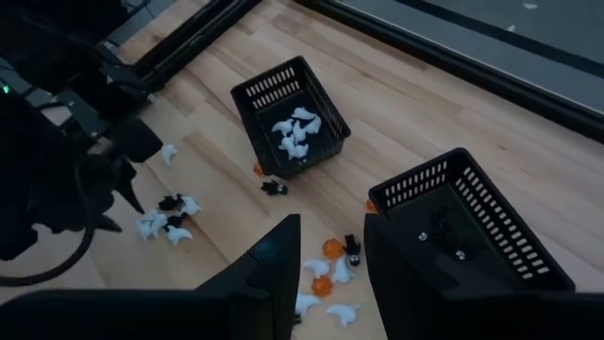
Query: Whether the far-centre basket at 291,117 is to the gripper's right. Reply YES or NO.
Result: NO.
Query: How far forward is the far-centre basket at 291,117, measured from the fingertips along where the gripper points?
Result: About 14.0 inches along the axis.
